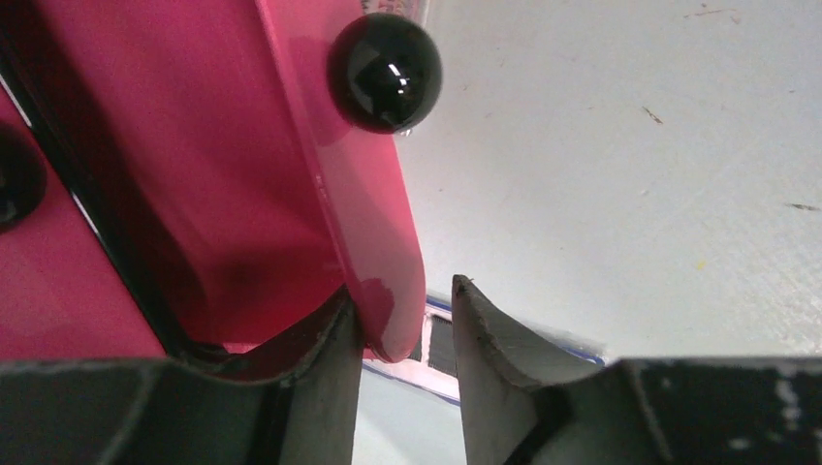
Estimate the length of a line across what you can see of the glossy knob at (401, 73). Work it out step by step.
Actual size ≈ 2.9 cm
Edges: (328, 73), (441, 73)
Size in pixels = 441 - 328 = 113 px
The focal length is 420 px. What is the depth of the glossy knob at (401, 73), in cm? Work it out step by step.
Distance from the camera = focal length × actual size / size in pixels = 420 × 2.9 / 113 = 10.8 cm
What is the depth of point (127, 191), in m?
0.164
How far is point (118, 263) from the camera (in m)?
0.123
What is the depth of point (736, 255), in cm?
18.5
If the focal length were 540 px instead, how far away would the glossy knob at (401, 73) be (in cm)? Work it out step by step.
Distance from the camera = focal length × actual size / size in pixels = 540 × 2.9 / 113 = 13.9 cm
